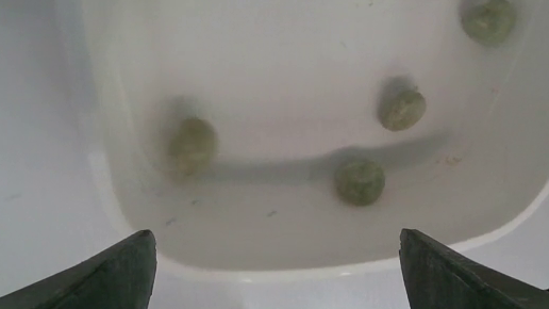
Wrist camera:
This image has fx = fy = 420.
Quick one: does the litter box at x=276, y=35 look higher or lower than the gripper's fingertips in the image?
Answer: higher
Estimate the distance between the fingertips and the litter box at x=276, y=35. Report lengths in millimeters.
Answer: 156
